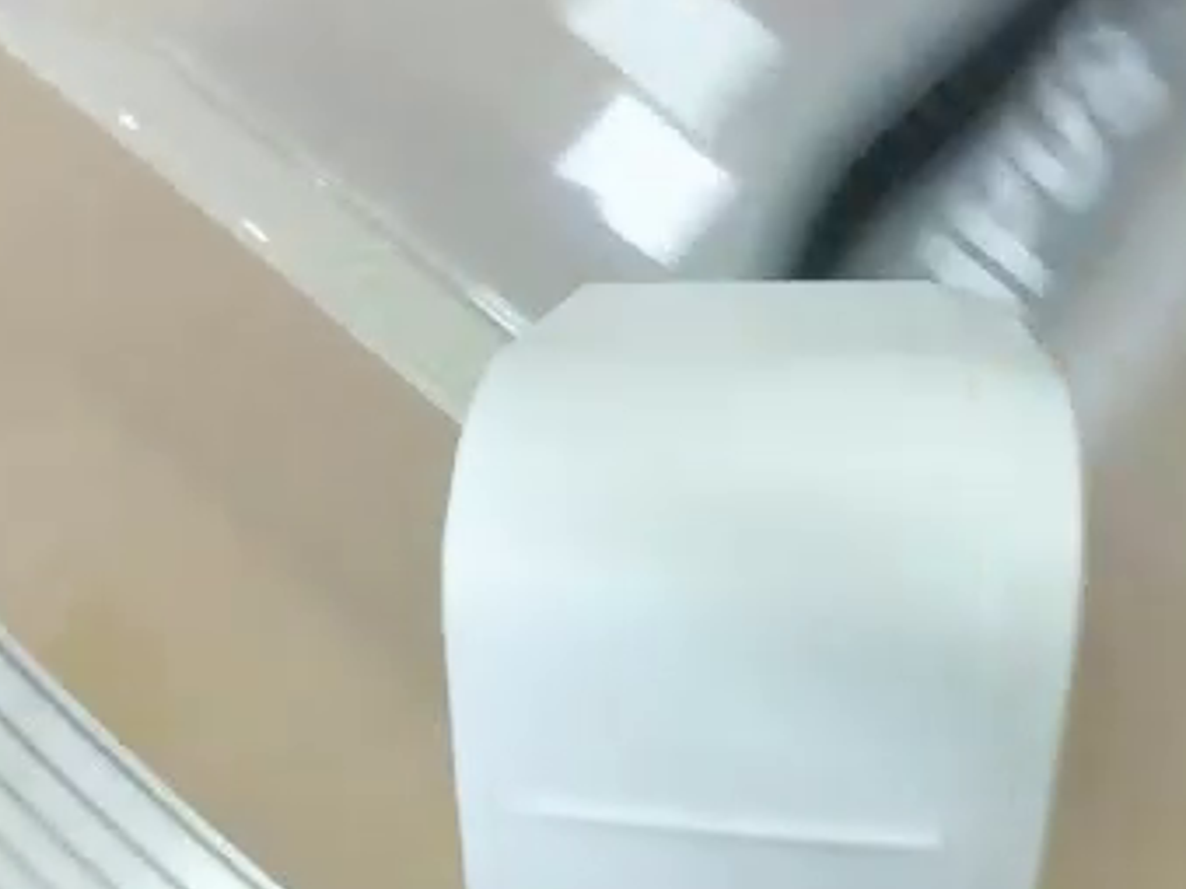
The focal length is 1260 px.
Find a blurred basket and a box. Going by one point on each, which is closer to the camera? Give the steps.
Blurred basket: at (229, 15), depth ≈ 35.6 cm
Box: at (767, 715), depth ≈ 8.8 cm
Comparison: 8.8 < 35.6
Answer: box
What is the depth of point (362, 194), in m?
0.36
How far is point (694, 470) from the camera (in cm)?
8.6
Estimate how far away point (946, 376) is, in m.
0.09
